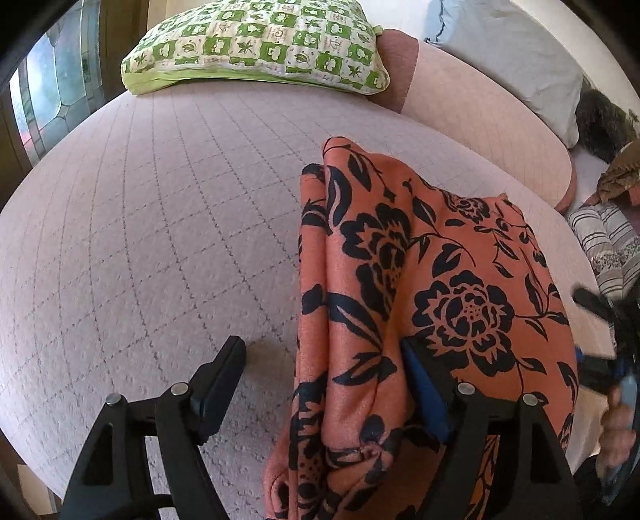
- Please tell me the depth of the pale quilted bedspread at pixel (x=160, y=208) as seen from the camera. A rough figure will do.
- about 162 millimetres
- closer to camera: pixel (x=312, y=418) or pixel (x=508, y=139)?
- pixel (x=312, y=418)
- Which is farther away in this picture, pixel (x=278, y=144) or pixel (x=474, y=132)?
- pixel (x=474, y=132)
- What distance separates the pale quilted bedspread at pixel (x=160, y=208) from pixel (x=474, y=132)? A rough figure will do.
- about 664 millimetres
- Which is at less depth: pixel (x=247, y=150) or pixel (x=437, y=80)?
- pixel (x=247, y=150)
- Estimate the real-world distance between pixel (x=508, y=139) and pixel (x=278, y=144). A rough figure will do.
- about 614 millimetres
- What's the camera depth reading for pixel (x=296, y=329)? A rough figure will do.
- about 139 millimetres
